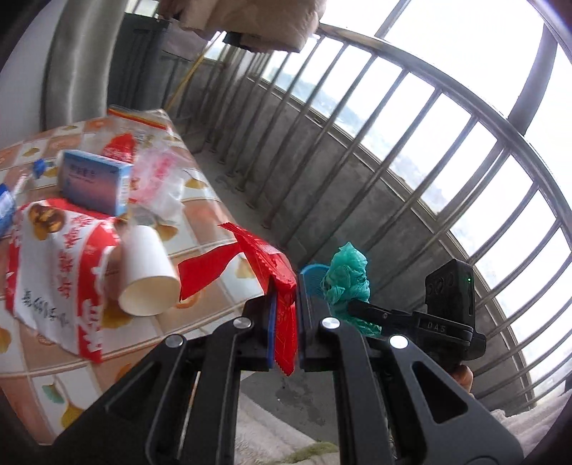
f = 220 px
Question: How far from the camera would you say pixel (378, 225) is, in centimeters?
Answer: 86.8

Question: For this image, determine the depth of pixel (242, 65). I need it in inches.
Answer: 46.0

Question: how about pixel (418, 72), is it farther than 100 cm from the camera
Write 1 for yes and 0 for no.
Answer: 0

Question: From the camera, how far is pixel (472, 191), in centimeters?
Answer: 50.3

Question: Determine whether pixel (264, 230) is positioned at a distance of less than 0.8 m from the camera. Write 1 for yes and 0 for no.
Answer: 0

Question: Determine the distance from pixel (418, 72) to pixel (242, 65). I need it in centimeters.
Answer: 114.6

